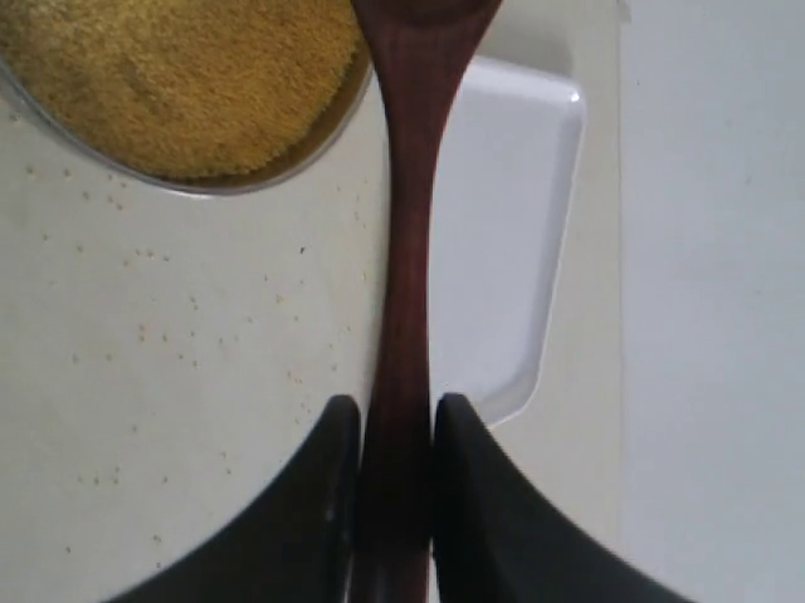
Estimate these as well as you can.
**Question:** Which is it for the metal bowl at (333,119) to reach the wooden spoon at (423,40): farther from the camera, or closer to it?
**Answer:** Closer.

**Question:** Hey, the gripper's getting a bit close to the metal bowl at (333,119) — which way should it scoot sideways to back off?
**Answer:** Right.

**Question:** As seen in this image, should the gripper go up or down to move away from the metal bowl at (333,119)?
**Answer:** Down.

